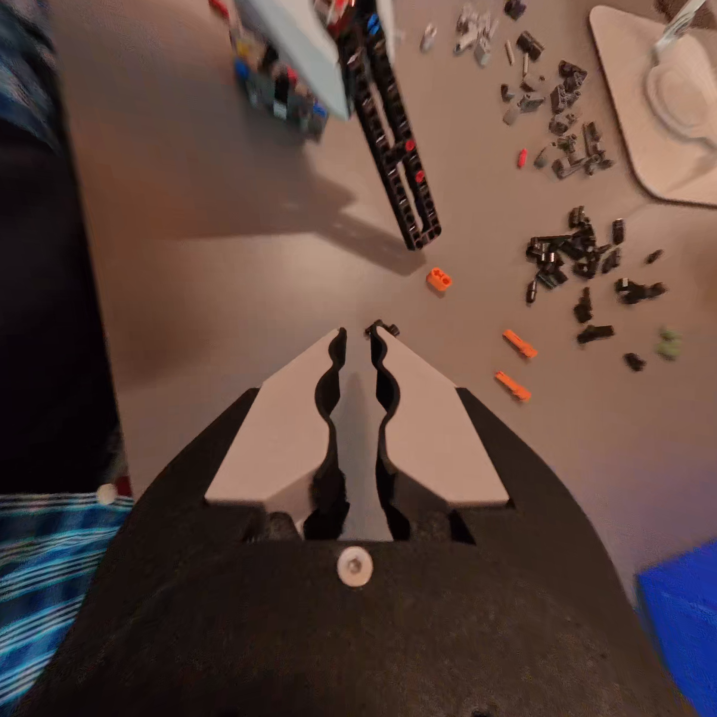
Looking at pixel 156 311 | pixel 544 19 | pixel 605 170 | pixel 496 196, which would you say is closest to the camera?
pixel 156 311

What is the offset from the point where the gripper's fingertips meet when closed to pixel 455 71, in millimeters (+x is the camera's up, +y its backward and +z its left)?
(221, -94, -79)

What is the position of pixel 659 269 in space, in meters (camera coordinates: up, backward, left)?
(0.076, -0.257, -0.257)

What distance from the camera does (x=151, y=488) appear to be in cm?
6.5

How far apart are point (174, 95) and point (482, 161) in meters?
0.215

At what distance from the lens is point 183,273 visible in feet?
0.541

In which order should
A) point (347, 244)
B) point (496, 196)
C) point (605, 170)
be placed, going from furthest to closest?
point (605, 170) > point (496, 196) > point (347, 244)

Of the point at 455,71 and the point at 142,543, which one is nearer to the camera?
the point at 142,543

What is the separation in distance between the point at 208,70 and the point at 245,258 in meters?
0.131

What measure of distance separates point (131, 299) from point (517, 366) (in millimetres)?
233

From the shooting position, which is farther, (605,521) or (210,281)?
(605,521)

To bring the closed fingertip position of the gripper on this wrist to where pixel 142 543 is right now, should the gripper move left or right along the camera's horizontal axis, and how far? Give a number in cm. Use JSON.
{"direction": "left", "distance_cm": 4.1}

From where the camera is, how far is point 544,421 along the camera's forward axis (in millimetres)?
199

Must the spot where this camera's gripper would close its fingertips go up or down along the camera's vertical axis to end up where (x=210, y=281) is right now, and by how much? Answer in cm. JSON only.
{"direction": "up", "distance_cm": 2.8}

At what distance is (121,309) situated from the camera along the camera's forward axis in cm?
15.4

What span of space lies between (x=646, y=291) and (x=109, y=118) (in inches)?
15.32

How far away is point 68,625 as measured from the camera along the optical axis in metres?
0.145

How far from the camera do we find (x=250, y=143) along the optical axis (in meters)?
0.190

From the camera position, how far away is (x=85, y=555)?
0.153 meters

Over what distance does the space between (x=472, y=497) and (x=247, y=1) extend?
0.629 ft

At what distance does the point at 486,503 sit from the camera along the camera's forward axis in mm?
63

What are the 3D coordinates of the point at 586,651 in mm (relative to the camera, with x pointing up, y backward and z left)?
(-40, -41, -31)

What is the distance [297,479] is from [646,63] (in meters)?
0.518

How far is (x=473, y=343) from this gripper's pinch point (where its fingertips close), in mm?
89

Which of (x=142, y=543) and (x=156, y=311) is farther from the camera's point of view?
(x=156, y=311)

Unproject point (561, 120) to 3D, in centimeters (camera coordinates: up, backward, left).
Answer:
(20.2, -25.5, -17.2)

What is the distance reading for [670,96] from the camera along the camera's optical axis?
295mm
